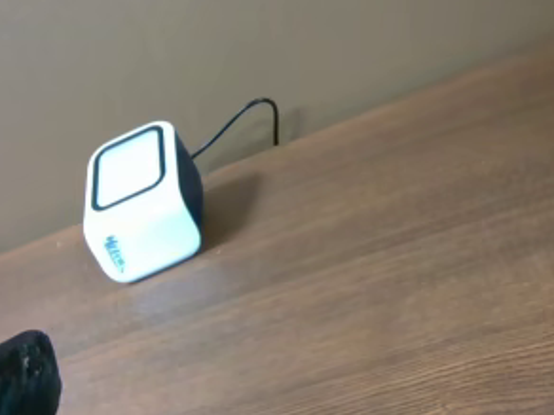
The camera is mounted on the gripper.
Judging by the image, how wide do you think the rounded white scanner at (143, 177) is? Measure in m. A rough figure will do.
0.10

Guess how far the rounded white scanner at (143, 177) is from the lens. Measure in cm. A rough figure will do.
53

